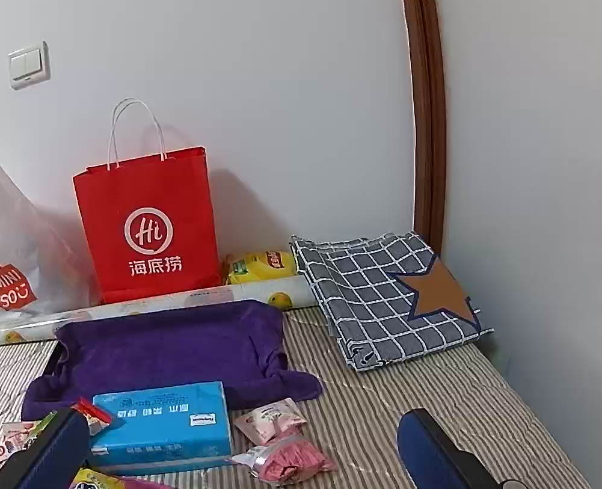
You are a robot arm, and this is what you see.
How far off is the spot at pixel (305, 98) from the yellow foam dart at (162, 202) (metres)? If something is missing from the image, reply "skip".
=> skip
Which of the spot at pixel (533, 120) or the spot at pixel (384, 486) is the shorter distance from the camera?
=> The spot at pixel (384, 486) is closer to the camera.
The folded checked cloth at (389, 296) is how far from the spot at pixel (133, 75) (metres)? If something is missing from the image, reply "skip".
=> Roughly 0.617 m.
